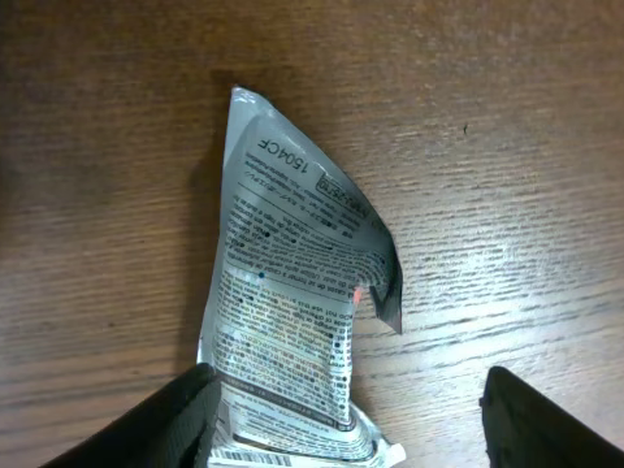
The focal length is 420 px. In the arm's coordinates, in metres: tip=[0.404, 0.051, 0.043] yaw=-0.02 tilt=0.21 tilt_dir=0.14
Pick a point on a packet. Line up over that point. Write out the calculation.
Packet: pixel (304, 247)
Spot straight below the gripper: (327, 314)
Error right in the image ~ -0.005 m
Error up in the image ~ 0.019 m
Image right, in the arm's axes = (cos(yaw), sin(yaw)) = (cos(-0.02), sin(-0.02)) = (1.000, -0.020)
Image up, in the arm's axes = (-sin(yaw), cos(yaw)) = (0.020, 1.000)
Move = error right * image right + error up * image up = -0.005 * (1.000, -0.020) + 0.019 * (0.020, 1.000) = (-0.005, 0.019) m
Target = tip + move = (0.404, 0.051) + (-0.005, 0.019) = (0.399, 0.070) m
Distance to move = sqrt((-0.005)**2 + 0.019**2) = 0.01965 m
Already lined up (within 0.02 m)? 0.01965 < 0.02, so yes
